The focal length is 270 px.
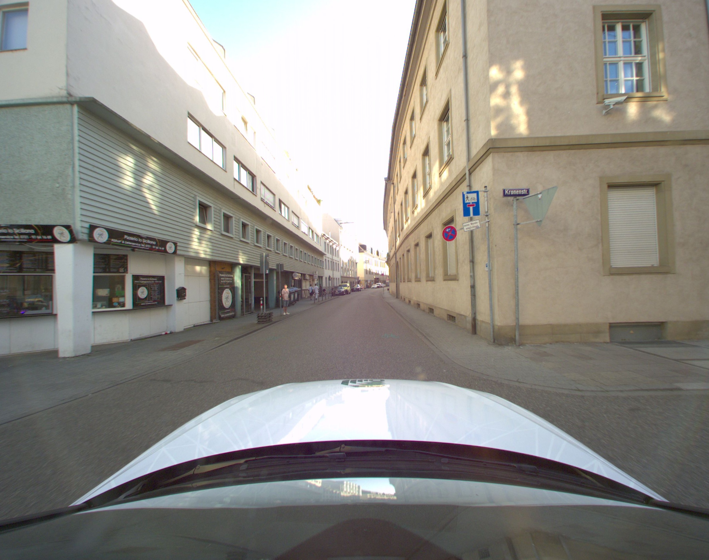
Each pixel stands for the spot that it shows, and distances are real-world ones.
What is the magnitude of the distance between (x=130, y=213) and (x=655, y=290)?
47.3 ft

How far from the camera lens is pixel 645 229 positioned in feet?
21.9

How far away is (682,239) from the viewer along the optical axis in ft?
21.3

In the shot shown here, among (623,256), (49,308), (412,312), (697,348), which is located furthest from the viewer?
(412,312)

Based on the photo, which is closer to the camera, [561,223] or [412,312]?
[561,223]

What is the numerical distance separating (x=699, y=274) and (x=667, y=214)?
65.1 inches

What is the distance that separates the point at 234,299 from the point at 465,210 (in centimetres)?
1289

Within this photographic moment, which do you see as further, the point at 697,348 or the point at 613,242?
the point at 613,242

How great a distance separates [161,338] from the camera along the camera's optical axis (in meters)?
9.00

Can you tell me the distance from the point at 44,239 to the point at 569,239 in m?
13.0

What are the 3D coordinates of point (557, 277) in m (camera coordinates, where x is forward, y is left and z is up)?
(6.54, -4.89, 0.01)

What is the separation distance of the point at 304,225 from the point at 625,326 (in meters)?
29.1

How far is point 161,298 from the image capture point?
9.99m

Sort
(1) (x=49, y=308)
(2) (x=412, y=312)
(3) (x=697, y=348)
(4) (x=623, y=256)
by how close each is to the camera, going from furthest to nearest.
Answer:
1. (2) (x=412, y=312)
2. (1) (x=49, y=308)
3. (4) (x=623, y=256)
4. (3) (x=697, y=348)

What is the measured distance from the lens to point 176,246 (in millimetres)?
9866

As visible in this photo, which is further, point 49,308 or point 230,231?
point 230,231

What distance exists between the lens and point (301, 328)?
9.84 meters

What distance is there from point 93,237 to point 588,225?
1249 centimetres

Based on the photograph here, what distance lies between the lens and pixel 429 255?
1347 centimetres

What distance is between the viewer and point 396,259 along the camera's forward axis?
29.0 meters

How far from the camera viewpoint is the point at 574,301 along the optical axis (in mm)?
6524

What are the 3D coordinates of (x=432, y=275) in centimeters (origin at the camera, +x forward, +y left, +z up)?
(1307, -360, 15)

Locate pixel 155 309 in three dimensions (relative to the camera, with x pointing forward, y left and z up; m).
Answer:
(9.57, 7.37, -1.11)
